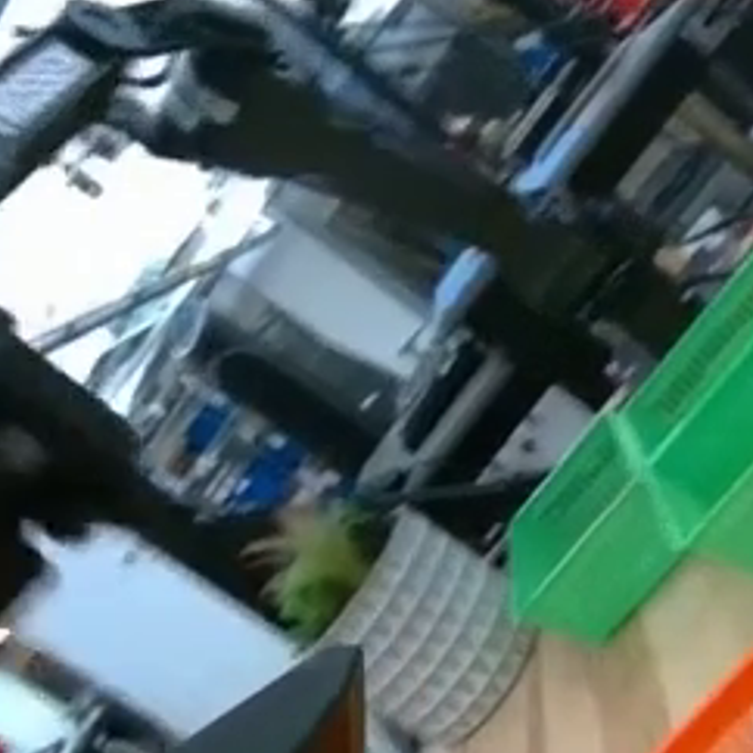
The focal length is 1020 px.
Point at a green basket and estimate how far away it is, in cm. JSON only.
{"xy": [592, 555], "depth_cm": 60.4}
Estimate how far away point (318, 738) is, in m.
0.084
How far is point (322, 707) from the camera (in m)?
0.089
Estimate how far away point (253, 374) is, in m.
2.225
